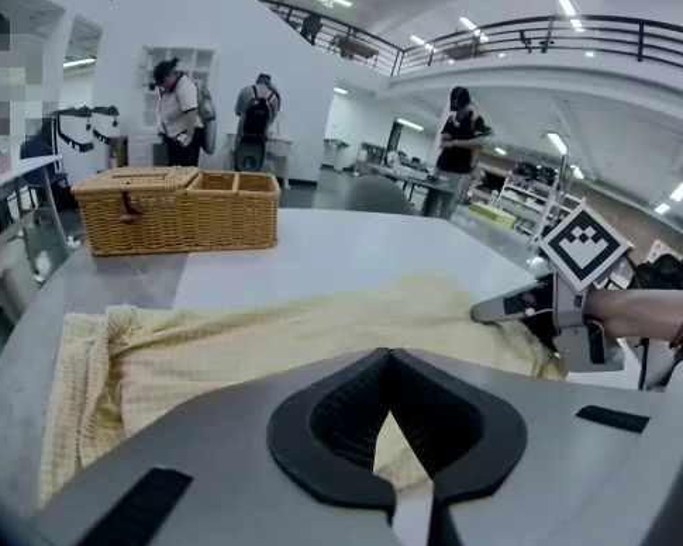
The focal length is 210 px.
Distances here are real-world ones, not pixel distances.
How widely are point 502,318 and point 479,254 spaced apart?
1.157ft

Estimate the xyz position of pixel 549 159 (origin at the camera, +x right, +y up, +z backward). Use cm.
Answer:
(267.5, 144.1, -169.6)

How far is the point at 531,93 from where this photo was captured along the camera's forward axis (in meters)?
1.496

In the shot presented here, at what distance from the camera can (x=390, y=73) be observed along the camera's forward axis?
3963 mm

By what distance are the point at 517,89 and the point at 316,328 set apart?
367.7cm

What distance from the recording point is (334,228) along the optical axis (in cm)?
45.5

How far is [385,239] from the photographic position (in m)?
0.454

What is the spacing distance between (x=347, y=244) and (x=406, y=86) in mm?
5232

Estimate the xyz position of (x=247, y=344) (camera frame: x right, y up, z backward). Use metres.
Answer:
(-0.083, -0.063, -0.185)

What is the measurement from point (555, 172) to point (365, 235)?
2981 mm

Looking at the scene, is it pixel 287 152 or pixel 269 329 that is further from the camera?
pixel 287 152

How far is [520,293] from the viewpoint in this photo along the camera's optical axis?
7.18 inches

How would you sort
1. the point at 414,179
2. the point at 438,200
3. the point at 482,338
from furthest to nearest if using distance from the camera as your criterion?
the point at 438,200 → the point at 414,179 → the point at 482,338

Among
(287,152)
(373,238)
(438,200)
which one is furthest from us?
(287,152)

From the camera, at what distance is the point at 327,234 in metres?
0.424

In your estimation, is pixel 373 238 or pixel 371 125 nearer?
pixel 373 238

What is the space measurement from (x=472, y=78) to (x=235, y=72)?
359.9 cm

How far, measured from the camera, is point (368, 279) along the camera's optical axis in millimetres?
324

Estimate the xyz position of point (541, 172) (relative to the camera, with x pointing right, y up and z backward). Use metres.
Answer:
(2.430, 1.205, -1.713)

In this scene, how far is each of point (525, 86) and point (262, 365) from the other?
3553 mm

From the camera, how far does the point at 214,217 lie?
0.282 metres

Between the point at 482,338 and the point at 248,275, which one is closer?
the point at 482,338

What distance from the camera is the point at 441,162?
181.9cm
